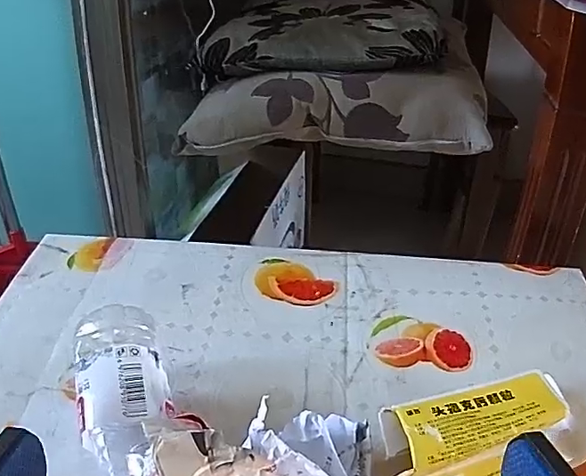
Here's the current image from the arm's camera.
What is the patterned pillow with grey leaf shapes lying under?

It is lying under another cushion with dark leaf shapes.

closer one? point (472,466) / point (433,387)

Point (472,466)

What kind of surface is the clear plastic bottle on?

It is on a white tabletop printed with pictures of citrus fruit.

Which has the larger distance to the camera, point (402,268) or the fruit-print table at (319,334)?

Point (402,268)

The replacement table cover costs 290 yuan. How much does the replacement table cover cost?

The replacement table cover costs 290 yuan.

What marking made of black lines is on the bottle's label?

The bottle's label has a barcode on it.

